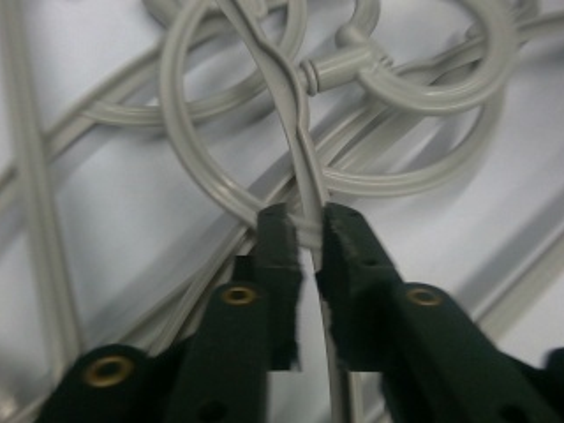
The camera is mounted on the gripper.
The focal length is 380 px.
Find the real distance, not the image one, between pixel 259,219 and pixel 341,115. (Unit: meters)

Straight line: 0.102 meters.

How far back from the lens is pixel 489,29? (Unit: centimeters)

The camera is 14.6 centimeters from pixel 489,29.

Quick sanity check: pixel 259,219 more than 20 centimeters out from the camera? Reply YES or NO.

NO.

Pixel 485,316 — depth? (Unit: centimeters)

Roughly 16.3 centimeters.

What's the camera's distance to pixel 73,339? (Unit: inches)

Roughly 5.4 inches from the viewpoint.

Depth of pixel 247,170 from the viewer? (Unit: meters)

The depth is 0.172 meters.

